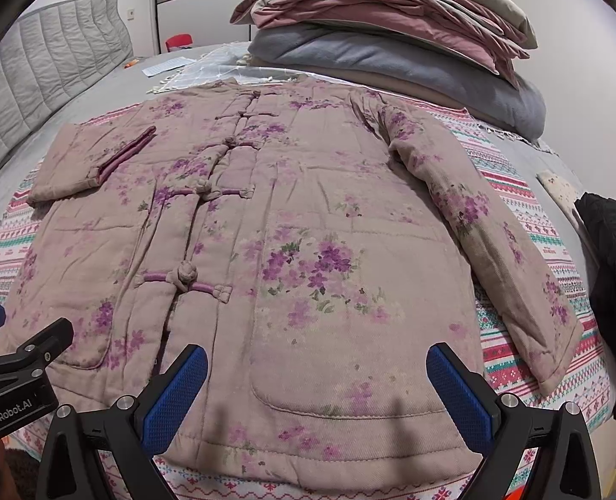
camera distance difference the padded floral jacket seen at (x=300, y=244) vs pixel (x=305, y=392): 2.9 in
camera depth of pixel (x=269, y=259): 8.4 in
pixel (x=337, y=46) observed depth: 21.1 in
